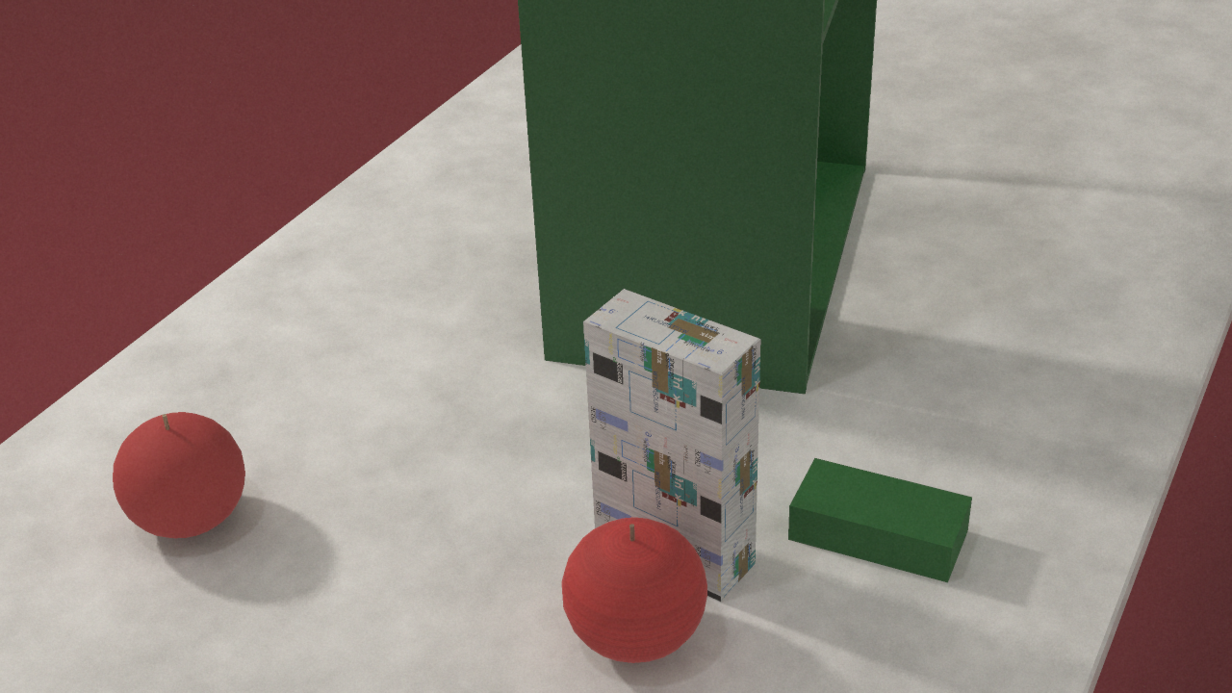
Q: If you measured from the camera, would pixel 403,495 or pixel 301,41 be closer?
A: Pixel 403,495
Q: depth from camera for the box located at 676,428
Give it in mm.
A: Around 844 mm
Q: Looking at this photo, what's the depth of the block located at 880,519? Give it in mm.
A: Around 909 mm
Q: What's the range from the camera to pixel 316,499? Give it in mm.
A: Around 981 mm
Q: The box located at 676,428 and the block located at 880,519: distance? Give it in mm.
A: Around 147 mm
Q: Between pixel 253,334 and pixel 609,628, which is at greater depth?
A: Pixel 253,334
